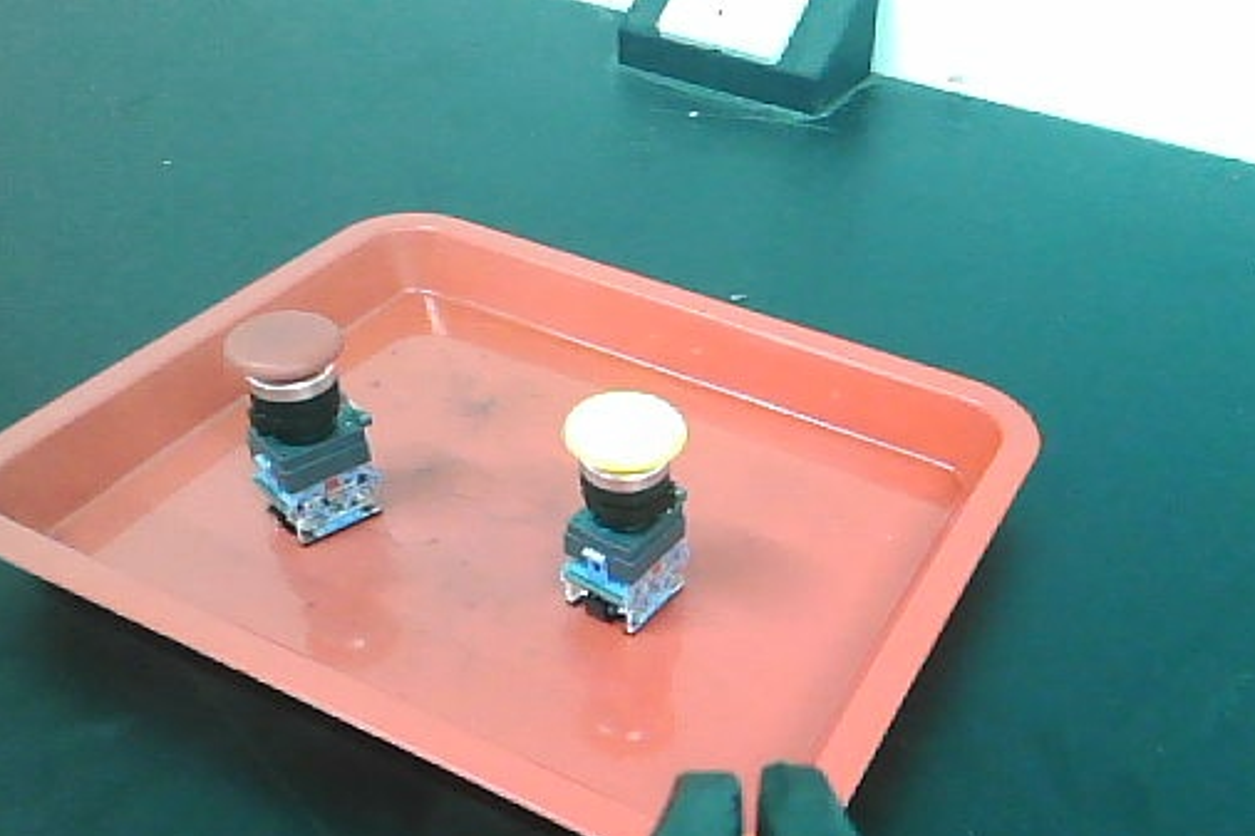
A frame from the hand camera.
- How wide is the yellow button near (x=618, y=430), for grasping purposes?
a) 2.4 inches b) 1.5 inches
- b
